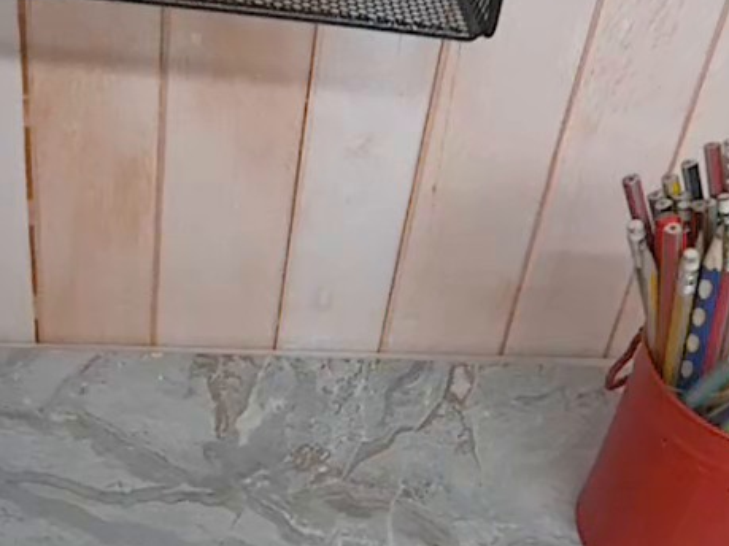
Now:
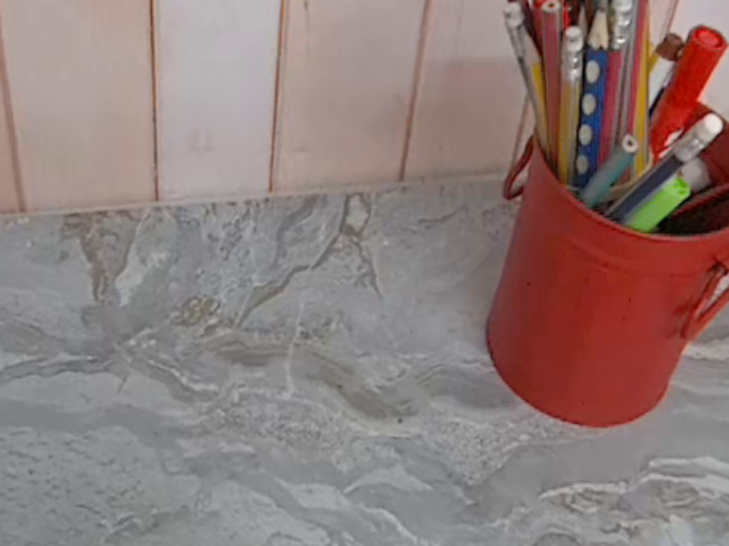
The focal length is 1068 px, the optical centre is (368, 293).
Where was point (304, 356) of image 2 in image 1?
[404, 513]
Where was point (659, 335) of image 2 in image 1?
out of view
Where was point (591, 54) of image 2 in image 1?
[705, 274]
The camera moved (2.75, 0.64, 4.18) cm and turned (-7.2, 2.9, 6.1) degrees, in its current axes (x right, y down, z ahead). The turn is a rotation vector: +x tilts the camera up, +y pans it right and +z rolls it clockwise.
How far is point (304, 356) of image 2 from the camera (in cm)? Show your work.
Match in image 1: (404, 513)
Lens distortion: small, but non-square pixels can throw off triangulation
Estimated depth ≈ 49.3 cm
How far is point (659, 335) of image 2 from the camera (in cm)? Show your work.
Match in image 1: out of view, so can't triangulate
Estimated depth ≈ 44.7 cm
